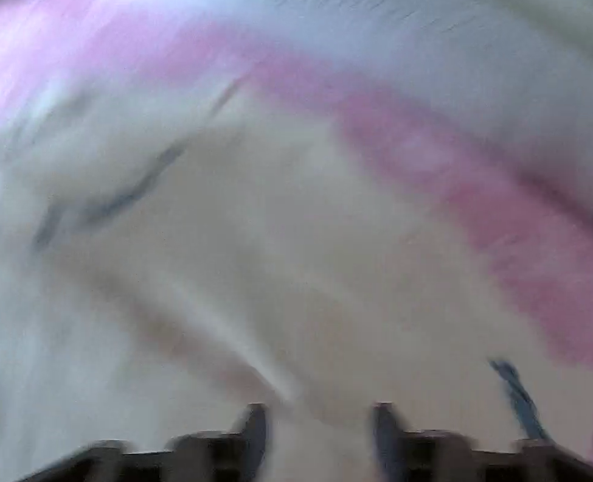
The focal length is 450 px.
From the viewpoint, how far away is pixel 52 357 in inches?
9.25

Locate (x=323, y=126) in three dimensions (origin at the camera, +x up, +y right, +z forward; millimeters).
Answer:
(131, 30, 506)

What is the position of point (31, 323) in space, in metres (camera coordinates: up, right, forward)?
(-0.046, -0.168, 0.249)

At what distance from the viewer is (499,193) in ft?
1.55

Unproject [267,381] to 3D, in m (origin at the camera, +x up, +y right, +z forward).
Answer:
(-0.081, -0.017, 0.254)

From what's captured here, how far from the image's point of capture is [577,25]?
1421 mm

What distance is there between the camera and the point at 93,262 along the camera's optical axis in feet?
0.97

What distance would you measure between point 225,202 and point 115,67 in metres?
0.36

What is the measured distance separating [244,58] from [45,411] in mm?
561

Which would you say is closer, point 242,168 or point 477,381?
point 477,381

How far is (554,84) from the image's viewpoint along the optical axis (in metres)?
0.54

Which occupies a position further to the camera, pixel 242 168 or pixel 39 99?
pixel 39 99

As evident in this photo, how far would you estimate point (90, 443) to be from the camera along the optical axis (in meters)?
0.20

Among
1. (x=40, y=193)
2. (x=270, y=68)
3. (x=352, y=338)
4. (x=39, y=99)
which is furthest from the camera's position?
(x=270, y=68)

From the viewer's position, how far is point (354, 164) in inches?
17.32

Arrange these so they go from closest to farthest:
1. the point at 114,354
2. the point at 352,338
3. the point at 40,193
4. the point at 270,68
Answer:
the point at 114,354, the point at 352,338, the point at 40,193, the point at 270,68

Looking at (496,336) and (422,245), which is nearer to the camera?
(496,336)

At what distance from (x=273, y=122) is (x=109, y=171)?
190 millimetres

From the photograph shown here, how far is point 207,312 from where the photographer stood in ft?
0.93

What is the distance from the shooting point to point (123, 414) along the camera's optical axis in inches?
8.64

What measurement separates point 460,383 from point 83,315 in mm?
251

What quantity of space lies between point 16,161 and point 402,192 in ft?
1.23
